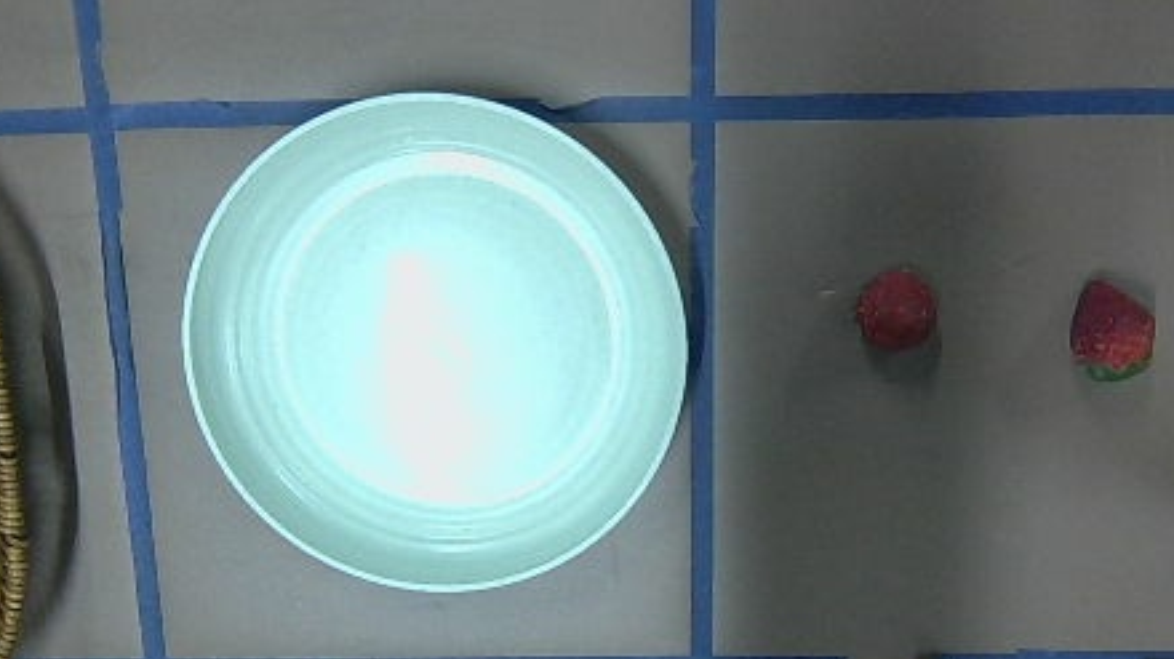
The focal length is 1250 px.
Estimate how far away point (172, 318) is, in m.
0.51
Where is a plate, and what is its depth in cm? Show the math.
Pixel: (433, 326)
Edge pixels: (182, 342), (684, 342)
Size in pixels = 684 - 182 = 502 px
Physical size ~ 19.5 cm
Distance = focal length * physical size / size in pixels = 1250 * 19.5 / 502 = 48.6 cm
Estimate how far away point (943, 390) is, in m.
0.51
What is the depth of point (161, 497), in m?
0.52
